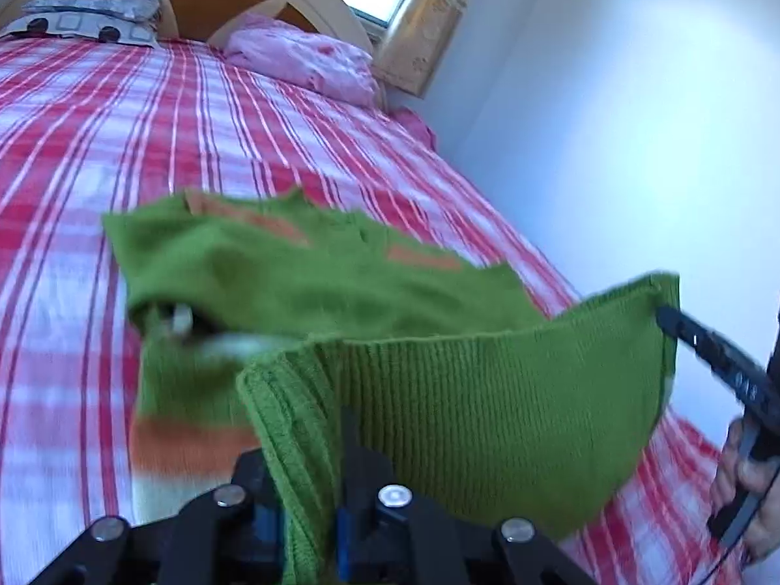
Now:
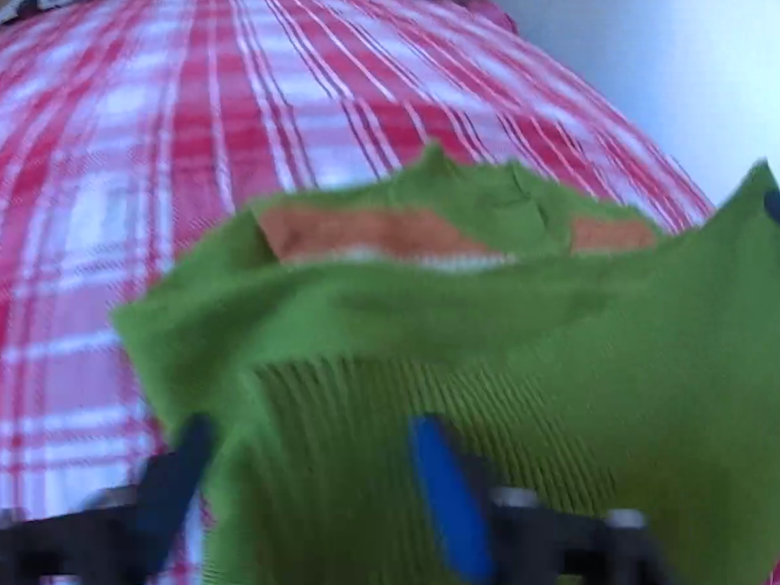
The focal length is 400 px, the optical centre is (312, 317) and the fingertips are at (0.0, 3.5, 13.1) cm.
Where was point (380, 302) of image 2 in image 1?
[238, 236]
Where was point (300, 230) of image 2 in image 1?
[207, 205]
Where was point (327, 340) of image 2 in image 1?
[208, 237]
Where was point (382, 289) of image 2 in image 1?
[241, 230]
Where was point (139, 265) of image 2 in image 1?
[116, 207]
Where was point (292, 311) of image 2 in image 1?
[196, 230]
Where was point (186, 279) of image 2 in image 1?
[144, 212]
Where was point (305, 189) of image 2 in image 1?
[215, 194]
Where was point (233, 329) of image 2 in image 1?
[165, 231]
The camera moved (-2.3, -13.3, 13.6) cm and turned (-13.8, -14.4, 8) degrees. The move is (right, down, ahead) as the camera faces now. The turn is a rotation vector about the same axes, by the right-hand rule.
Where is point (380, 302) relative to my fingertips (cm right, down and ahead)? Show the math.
Match in image 1: (238, 236)
Lens distortion: small
Corrected for the turn = (238, 236) rotated by (13.8, 14.4, -8) degrees = (320, 136)
Shift in y = 136 − 302 = -166 px
Pixels from centre = 136 − 317 = -181 px
Depth = (focal length × move down − pixels from centre × move ahead) ÷ shift = (400 × (-13.3) − (-181) × 13.6) ÷ (-166) = (-5320 − (-2461.6)) ÷ (-166) = -2858.4 ÷ (-166) = 17.2 cm
Right of the camera = (x − centre x) × depth ÷ focal length = (380 − 312) × 17.2 ÷ 400 = 2.9 cm
Down from the camera = (y − centre y) × depth ÷ focal length = (302 − 317) × 17.2 ÷ 400 = -0.6 cm
From the fingertips = (right, down, depth) − fingertips = (2.9, -0.6, 17.2) − (0.0, 3.5, 13.1) = (2.9, -4.1, 4.1) cm
If I closed now, would that point be between the fingertips? no
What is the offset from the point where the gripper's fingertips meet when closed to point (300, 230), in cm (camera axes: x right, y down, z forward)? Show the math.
Match in image 1: (207, 205)
Lens distortion: small
Corrected for the turn = (207, 205) rotated by (13.8, 14.4, -8) degrees = (283, 109)
Shift in y = 109 − 230 = -121 px
Pixels from centre = 109 − 317 = -208 px
Depth = (focal length × move down − pixels from centre × move ahead) ÷ shift = (400 × (-13.3) − (-208) × 13.6) ÷ (-121) = (-5320 − (-2828.8)) ÷ (-121) = -2491.2 ÷ (-121) = 20.6 cm
Right of the camera = (x − centre x) × depth ÷ focal length = (300 − 312) × 20.6 ÷ 400 = -0.6 cm
Down from the camera = (y − centre y) × depth ÷ focal length = (230 − 317) × 20.6 ÷ 400 = -4.5 cm
From the fingertips = (right, down, depth) − fingertips = (-0.6, -4.5, 20.6) − (0.0, 3.5, 13.1) = (-0.6, -8.0, 7.5) cm
If I closed now, would that point be between the fingertips? no
